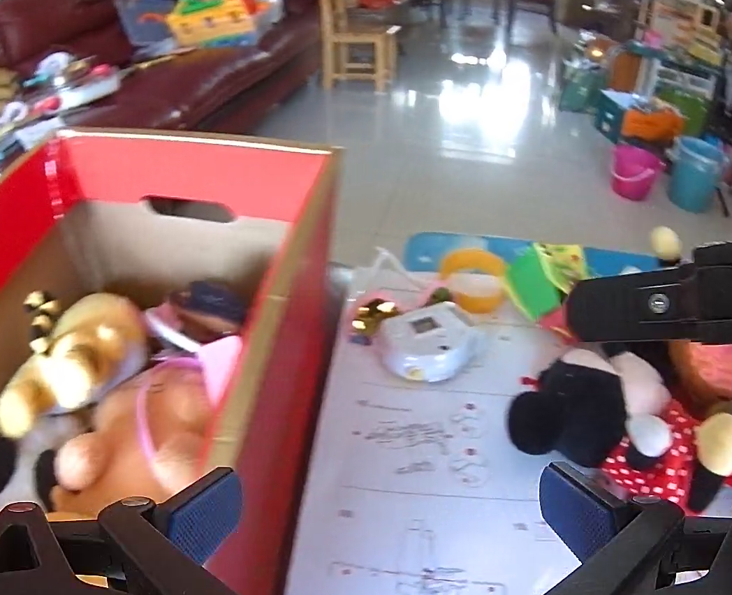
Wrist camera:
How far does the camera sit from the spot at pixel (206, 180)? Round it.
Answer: 41 cm.
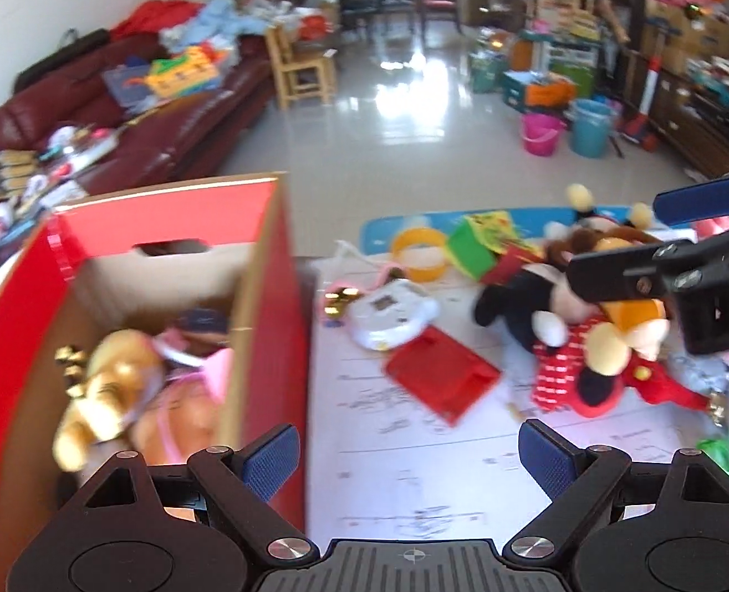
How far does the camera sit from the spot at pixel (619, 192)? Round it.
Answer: 150 cm.
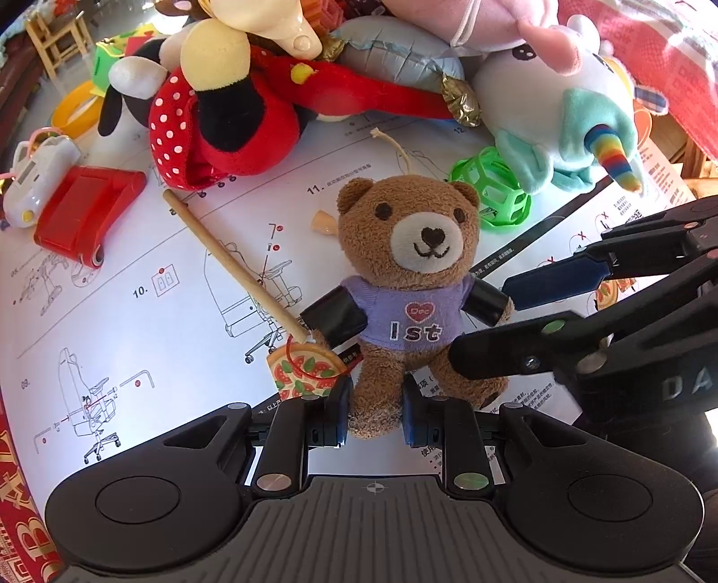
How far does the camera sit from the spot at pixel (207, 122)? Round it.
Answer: 14 cm.
